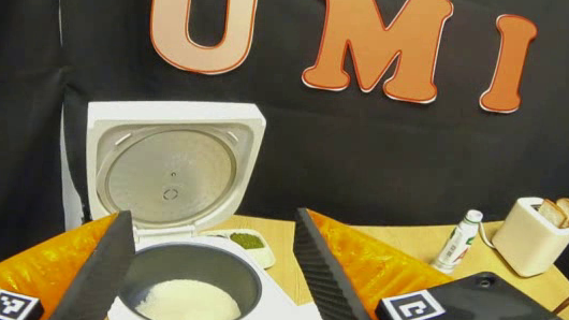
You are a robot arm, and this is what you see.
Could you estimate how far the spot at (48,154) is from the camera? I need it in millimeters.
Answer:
805 millimeters.
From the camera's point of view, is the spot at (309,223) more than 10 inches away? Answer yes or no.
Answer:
No.
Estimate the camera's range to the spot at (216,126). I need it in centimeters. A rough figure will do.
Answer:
42 centimeters.
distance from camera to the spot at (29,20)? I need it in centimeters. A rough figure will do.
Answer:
61 centimeters.
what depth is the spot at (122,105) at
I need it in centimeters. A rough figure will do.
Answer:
37 centimeters.
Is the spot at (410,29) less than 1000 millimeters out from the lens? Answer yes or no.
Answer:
Yes.
